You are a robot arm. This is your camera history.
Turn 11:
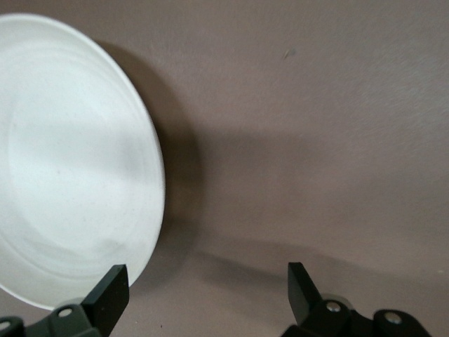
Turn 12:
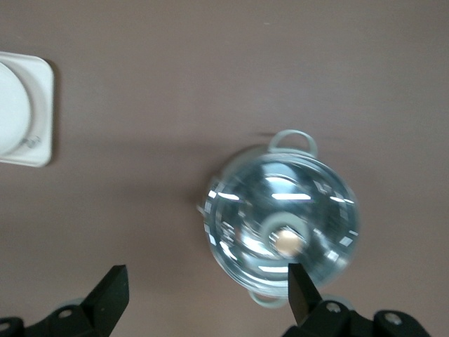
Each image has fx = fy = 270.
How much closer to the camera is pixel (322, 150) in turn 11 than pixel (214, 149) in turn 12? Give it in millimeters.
400
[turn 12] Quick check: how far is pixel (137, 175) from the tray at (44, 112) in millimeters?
229
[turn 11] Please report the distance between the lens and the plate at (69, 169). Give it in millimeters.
200
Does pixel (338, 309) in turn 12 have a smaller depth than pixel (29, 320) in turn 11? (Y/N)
Y.
